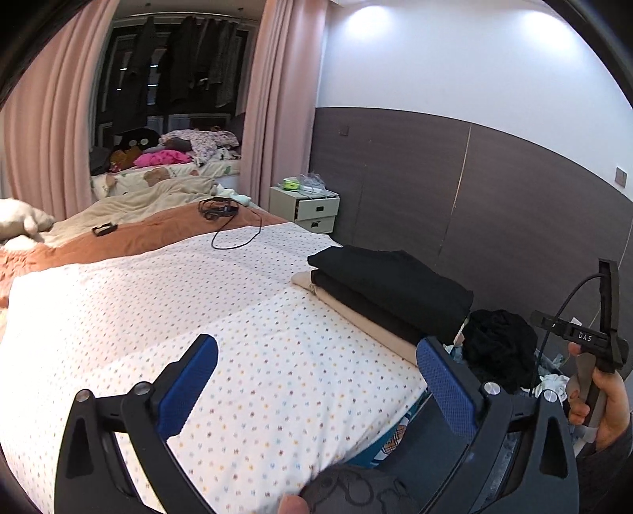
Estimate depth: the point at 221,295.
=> 557 mm
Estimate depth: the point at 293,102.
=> 1611 mm
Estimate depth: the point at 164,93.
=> 1304 mm
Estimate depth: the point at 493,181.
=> 964 mm
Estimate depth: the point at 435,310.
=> 393 mm
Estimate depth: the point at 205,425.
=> 270 mm
